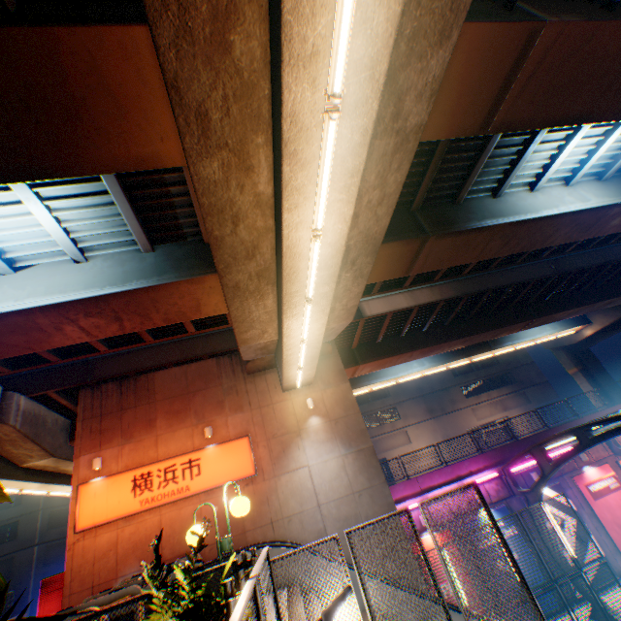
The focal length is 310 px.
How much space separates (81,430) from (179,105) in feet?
47.5

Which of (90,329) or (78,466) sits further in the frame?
(78,466)

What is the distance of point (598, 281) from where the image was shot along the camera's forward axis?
24609 millimetres

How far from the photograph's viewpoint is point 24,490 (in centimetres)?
1572

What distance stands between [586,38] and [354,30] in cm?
596

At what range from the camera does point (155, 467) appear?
1269 centimetres

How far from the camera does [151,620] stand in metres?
3.83

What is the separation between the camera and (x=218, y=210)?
6.09 metres

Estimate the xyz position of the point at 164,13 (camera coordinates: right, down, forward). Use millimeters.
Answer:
(-1709, -3481, 3635)

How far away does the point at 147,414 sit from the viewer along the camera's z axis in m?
13.9

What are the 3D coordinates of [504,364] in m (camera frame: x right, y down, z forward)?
(27.82, 7.74, 44.62)

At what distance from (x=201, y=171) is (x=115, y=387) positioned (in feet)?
42.8

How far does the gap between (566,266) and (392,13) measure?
23.7 meters

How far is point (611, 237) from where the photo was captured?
61.4 ft

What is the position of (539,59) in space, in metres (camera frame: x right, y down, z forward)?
(4.69, -5.12, 6.34)

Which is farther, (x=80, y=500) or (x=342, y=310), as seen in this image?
(x=80, y=500)

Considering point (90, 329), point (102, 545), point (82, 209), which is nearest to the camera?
point (82, 209)

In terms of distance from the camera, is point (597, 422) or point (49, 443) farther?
point (49, 443)

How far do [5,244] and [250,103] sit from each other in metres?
7.69

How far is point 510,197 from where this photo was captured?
11.8 m

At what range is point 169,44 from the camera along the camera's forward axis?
387cm

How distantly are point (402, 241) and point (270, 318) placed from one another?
499cm

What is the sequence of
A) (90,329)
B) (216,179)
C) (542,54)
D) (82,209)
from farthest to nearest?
(90,329), (82,209), (542,54), (216,179)
